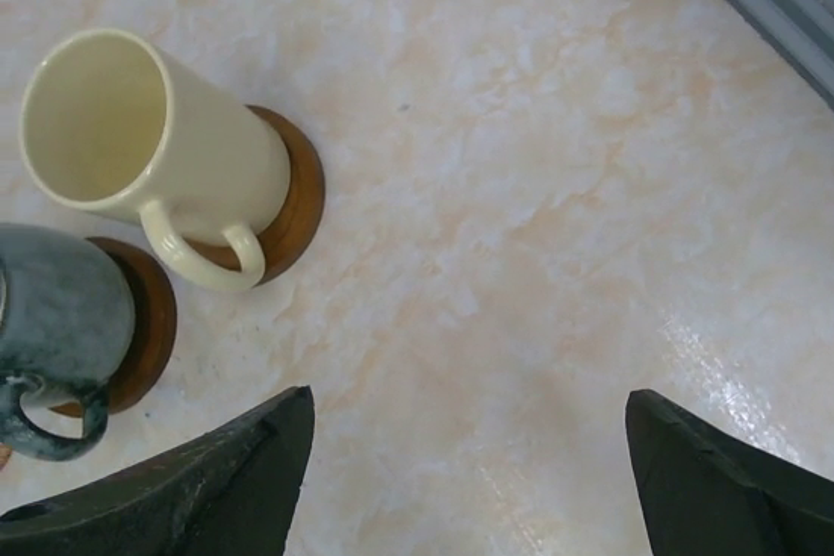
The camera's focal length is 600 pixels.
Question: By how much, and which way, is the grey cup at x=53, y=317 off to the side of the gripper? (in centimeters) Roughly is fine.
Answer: Left 20 cm.

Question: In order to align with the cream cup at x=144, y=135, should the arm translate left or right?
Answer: Left.

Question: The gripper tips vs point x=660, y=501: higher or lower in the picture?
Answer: Higher.

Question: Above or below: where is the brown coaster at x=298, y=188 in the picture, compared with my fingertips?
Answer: Above.

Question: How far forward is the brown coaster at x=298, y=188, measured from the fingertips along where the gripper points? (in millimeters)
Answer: 190 mm.

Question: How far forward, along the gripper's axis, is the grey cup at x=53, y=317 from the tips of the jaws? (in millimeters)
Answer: 101 mm.

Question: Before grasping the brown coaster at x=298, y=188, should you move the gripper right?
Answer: No.

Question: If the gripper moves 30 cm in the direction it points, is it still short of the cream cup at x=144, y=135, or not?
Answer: No.

